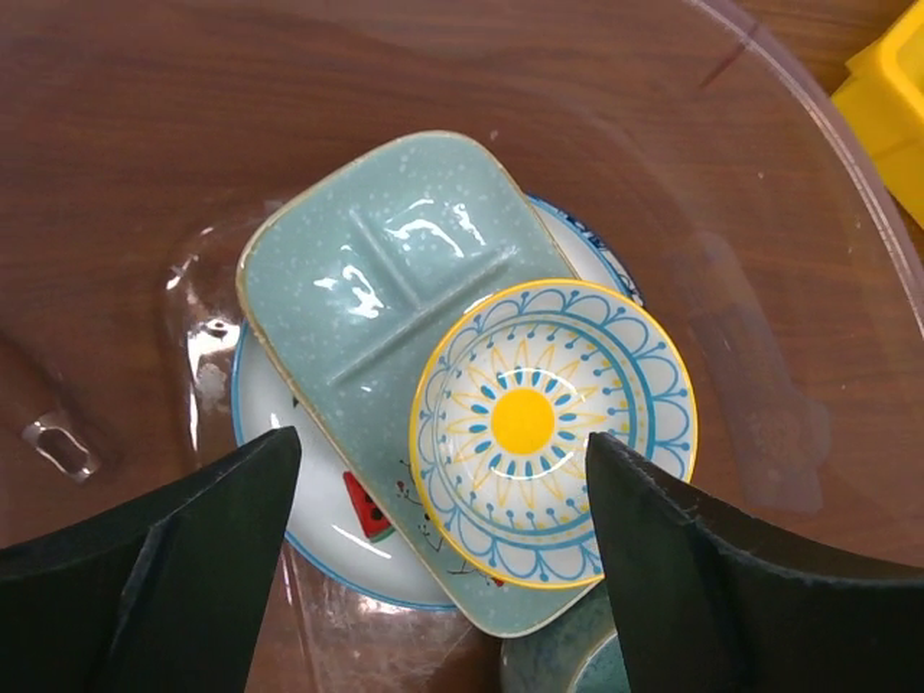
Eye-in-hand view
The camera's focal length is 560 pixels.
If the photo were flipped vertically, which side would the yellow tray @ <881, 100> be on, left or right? right
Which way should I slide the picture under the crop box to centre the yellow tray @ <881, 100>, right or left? left
